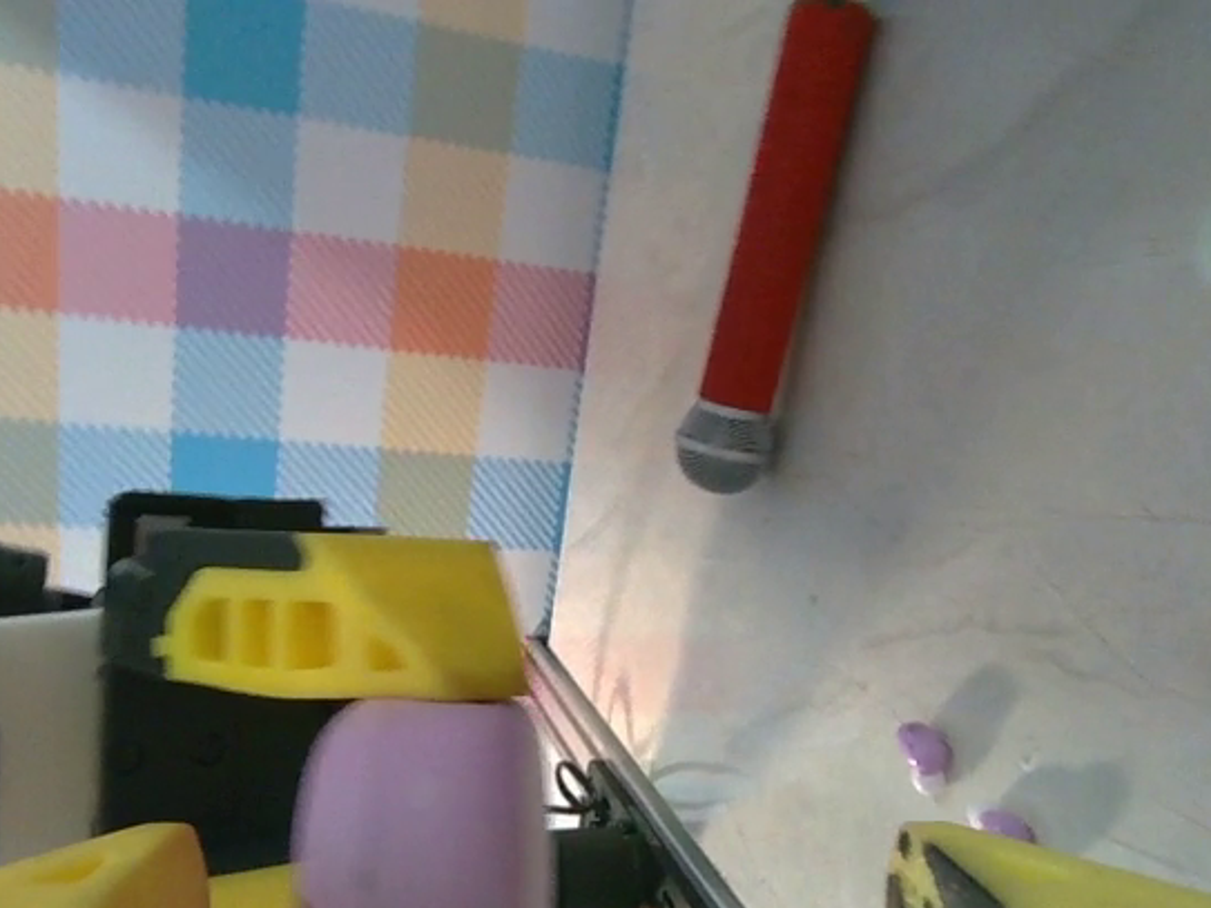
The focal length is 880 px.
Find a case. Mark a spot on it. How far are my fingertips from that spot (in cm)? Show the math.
Where the fingertips would meet: pixel (545, 869), depth: about 9.3 cm
Case: pixel (422, 873), depth: about 9.7 cm
Ahead = object depth - fingertip depth = 9.7 - 9.3 = 0.4 cm
Right of the fingertips: about -1.4 cm
Down from the fingertips: about 0.2 cm
Total distance = sqrt(ahead^2 + right^2 + down^2) = sqrt(0.4^2 + (-1.4)^2 + 0.2^2) = 1.5 cm
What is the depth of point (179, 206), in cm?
69.5
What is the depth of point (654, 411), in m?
0.610
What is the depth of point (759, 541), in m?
0.472
